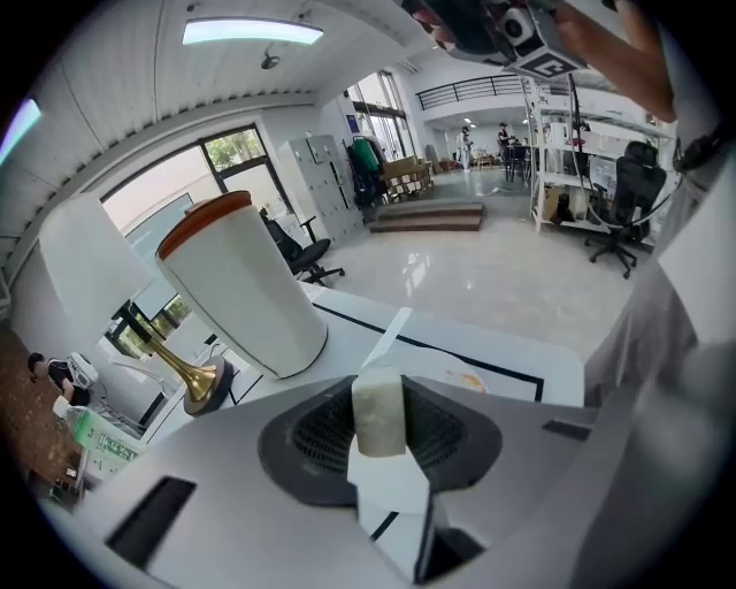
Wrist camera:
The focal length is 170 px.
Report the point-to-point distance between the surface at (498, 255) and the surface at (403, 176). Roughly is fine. 2.5 m.
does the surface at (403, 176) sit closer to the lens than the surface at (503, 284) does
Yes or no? No.
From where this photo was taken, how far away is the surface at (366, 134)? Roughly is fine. 3.7 m.
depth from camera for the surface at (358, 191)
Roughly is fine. 3.1 m.
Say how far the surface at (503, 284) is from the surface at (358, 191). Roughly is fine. 3.0 m.
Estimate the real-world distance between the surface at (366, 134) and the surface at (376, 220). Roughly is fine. 3.0 m.
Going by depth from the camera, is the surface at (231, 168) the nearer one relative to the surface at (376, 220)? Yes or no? Yes.
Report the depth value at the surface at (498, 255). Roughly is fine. 1.6 m.
